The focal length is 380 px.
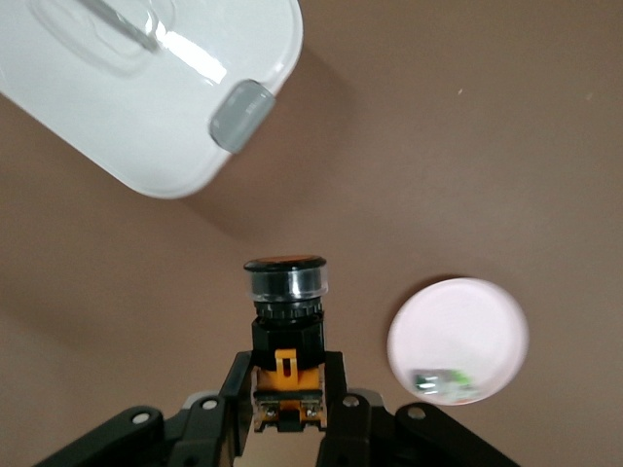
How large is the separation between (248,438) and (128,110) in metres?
0.47

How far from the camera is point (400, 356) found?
1.740 feet

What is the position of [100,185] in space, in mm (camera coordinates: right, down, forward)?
(-287, -67, 504)

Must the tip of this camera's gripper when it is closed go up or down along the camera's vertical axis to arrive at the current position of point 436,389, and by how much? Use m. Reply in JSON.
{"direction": "down", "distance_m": 0.151}

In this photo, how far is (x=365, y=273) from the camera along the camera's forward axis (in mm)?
522

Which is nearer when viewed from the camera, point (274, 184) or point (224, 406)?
point (224, 406)

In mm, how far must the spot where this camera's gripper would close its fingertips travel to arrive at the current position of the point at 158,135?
272

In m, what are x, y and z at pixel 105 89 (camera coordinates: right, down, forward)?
(-0.190, -0.133, 0.340)

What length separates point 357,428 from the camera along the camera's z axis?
3.96 inches

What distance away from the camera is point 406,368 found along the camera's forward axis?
1.748 feet

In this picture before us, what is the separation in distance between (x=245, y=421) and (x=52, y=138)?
0.52 meters

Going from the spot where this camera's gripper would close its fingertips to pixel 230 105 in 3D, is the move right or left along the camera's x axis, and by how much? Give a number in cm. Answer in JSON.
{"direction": "left", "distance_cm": 6.4}

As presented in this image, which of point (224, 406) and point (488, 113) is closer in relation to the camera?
point (224, 406)

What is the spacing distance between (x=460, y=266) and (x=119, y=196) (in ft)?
1.56

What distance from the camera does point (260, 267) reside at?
0.15 metres

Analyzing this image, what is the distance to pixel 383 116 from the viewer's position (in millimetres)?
492

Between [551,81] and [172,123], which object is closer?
[172,123]

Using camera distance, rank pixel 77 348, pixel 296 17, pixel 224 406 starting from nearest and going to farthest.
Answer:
pixel 224 406, pixel 296 17, pixel 77 348

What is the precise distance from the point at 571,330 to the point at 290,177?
45.3 centimetres

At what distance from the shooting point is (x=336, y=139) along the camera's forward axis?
49.7 centimetres

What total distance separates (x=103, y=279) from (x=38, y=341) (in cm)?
13.5

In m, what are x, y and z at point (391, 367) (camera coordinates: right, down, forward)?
(0.109, 0.184, 0.524)

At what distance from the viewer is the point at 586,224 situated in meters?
0.51

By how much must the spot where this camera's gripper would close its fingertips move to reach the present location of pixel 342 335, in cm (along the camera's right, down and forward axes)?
(5.1, 8.2, 37.0)

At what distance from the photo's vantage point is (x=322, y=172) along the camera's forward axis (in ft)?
1.65

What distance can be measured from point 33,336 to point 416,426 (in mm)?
614

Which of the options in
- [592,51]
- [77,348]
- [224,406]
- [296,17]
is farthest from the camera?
[77,348]
